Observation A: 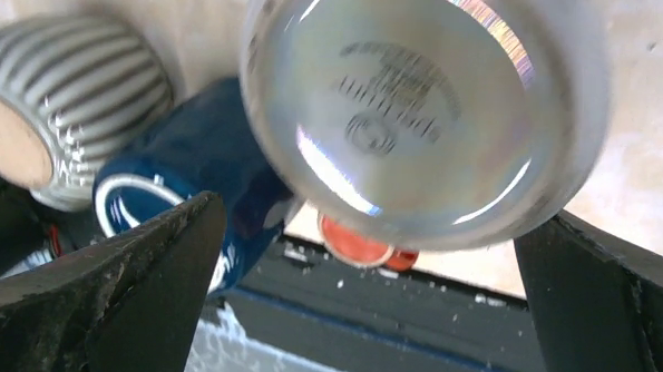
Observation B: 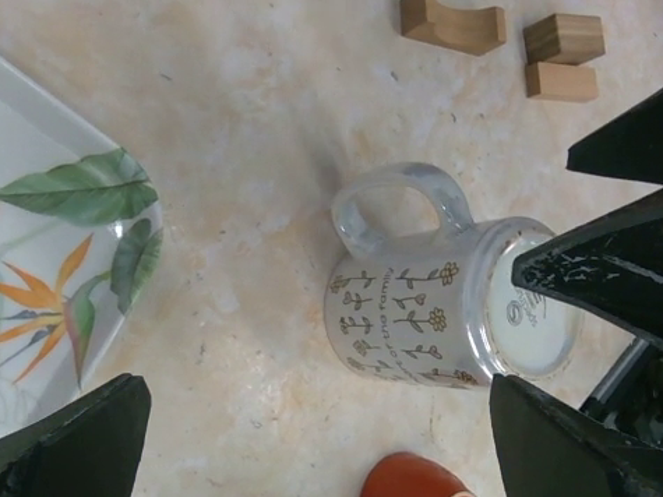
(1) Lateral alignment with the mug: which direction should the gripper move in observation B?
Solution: Right
